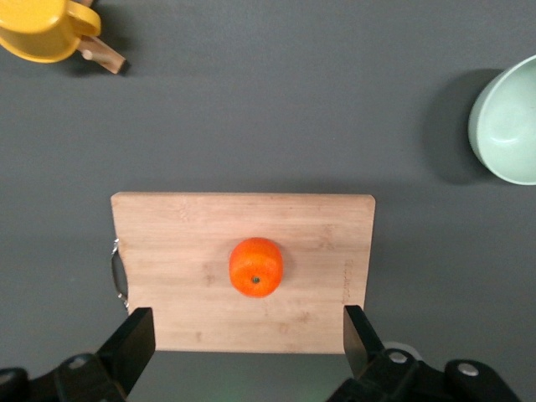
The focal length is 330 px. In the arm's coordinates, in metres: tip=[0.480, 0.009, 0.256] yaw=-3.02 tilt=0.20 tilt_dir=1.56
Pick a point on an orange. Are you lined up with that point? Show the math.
Orange: pixel (255, 261)
Going straight down, the gripper lands at: (267, 197)
Error right in the picture ~ -0.014 m
Error up in the picture ~ -0.062 m
Picture right, in the arm's axes = (cos(yaw), sin(yaw)) = (cos(-3.02), sin(-3.02)) = (-0.993, -0.121)
Picture up, in the arm's axes = (-sin(yaw), cos(yaw)) = (0.121, -0.993)
Move = error right * picture right + error up * picture up = -0.014 * (-0.993, -0.121) + (-0.062) * (0.121, -0.993) = (0.006, 0.063) m
Goal = tip + move = (0.480, 0.009) + (0.006, 0.063) = (0.486, 0.072) m
Distance to move = sqrt(0.006**2 + 0.063**2) = 0.063 m
Lined up (within 0.02 m)? 0.063 >= 0.02, so no
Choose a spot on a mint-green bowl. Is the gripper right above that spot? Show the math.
Mint-green bowl: pixel (503, 113)
Going straight down, the gripper lands at: (267, 197)
Error right in the picture ~ 0.273 m
Error up in the picture ~ 0.098 m
Picture right, in the arm's axes = (cos(yaw), sin(yaw)) = (cos(-3.02), sin(-3.02)) = (-0.993, -0.121)
Picture up, in the arm's axes = (-sin(yaw), cos(yaw)) = (0.121, -0.993)
Move = error right * picture right + error up * picture up = 0.273 * (-0.993, -0.121) + 0.098 * (0.121, -0.993) = (-0.259, -0.130) m
Goal = tip + move = (0.480, 0.009) + (-0.259, -0.130) = (0.221, -0.121) m
Distance to move = sqrt((-0.259)**2 + (-0.130)**2) = 0.290 m
Lined up (within 0.02 m)? 0.290 >= 0.02, so no
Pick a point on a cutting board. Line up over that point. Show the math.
Cutting board: pixel (177, 238)
Going straight down, the gripper lands at: (267, 197)
Error right in the picture ~ -0.118 m
Error up in the picture ~ -0.054 m
Picture right, in the arm's axes = (cos(yaw), sin(yaw)) = (cos(-3.02), sin(-3.02)) = (-0.993, -0.121)
Picture up, in the arm's axes = (-sin(yaw), cos(yaw)) = (0.121, -0.993)
Move = error right * picture right + error up * picture up = -0.118 * (-0.993, -0.121) + (-0.054) * (0.121, -0.993) = (0.111, 0.068) m
Goal = tip + move = (0.480, 0.009) + (0.111, 0.068) = (0.591, 0.077) m
Distance to move = sqrt(0.111**2 + 0.068**2) = 0.130 m
Lined up before the move (within 0.02 m)? 0.130 >= 0.02, so no
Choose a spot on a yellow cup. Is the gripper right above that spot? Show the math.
Yellow cup: pixel (42, 31)
Going straight down, the gripper lands at: (267, 197)
Error right in the picture ~ -0.183 m
Error up in the picture ~ 0.171 m
Picture right, in the arm's axes = (cos(yaw), sin(yaw)) = (cos(-3.02), sin(-3.02)) = (-0.993, -0.121)
Picture up, in the arm's axes = (-sin(yaw), cos(yaw)) = (0.121, -0.993)
Move = error right * picture right + error up * picture up = -0.183 * (-0.993, -0.121) + 0.171 * (0.121, -0.993) = (0.202, -0.148) m
Goal = tip + move = (0.480, 0.009) + (0.202, -0.148) = (0.682, -0.139) m
Distance to move = sqrt(0.202**2 + (-0.148)**2) = 0.250 m
Lined up (within 0.02 m)? 0.250 >= 0.02, so no
